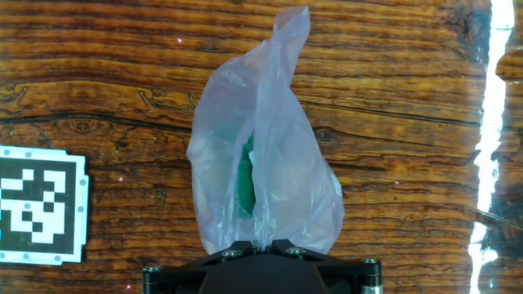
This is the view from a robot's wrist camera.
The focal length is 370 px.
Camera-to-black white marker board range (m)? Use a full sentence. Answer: From the viewpoint of this photo, the black white marker board is 0.574 meters away.
